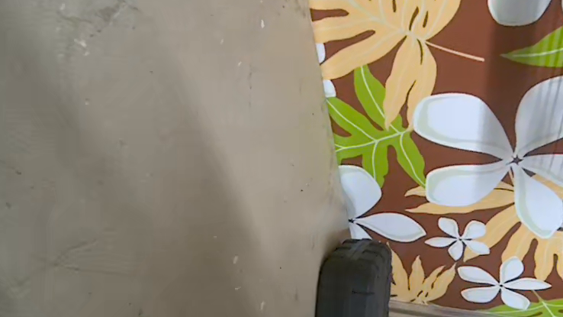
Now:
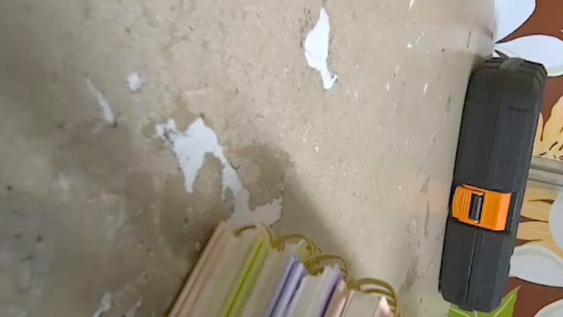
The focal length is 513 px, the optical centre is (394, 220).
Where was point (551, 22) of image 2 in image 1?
[396, 204]
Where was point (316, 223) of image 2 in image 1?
out of view
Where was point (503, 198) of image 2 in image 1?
out of view
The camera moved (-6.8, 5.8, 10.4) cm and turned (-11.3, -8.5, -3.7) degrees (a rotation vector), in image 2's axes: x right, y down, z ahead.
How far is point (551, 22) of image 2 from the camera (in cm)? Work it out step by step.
In image 1: (396, 204)
Lens distortion: small, but non-square pixels can throw off triangulation
Depth by eye: about 60.4 cm
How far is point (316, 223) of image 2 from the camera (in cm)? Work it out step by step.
In image 1: out of view, so can't triangulate
Depth by eye: about 22.0 cm
